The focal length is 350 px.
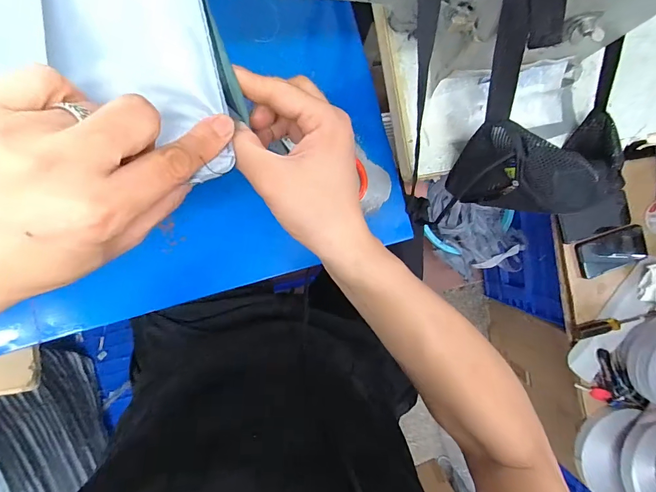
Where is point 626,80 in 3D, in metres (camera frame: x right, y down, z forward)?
(0.378, -0.210, 0.416)

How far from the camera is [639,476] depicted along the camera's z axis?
700mm

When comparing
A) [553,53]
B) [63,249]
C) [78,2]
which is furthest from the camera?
[553,53]

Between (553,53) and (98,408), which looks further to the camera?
(98,408)

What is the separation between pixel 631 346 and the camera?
27.09 inches

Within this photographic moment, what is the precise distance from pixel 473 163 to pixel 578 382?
2.027 ft

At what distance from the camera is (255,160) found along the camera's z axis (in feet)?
0.716

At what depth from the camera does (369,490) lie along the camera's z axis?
0.251m

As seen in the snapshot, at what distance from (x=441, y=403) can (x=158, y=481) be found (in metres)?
0.208

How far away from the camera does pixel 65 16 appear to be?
0.714ft

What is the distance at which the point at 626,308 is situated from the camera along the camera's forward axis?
2.291 feet

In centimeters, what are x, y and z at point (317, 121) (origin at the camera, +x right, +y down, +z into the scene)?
(-0.6, -8.3, 22.9)

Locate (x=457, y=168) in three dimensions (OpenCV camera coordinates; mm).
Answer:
(155, -93, 406)

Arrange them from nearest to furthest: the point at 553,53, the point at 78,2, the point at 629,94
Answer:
the point at 78,2, the point at 553,53, the point at 629,94

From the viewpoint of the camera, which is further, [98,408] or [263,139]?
[98,408]

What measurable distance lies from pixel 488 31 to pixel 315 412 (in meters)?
0.377

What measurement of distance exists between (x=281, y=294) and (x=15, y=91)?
42.1cm

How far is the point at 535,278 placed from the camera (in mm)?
865

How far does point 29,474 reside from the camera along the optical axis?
23.64 inches

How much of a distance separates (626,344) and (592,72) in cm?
58.5

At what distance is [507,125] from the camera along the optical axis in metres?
0.344

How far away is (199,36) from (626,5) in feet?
1.197

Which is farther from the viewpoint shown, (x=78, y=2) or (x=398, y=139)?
(x=398, y=139)
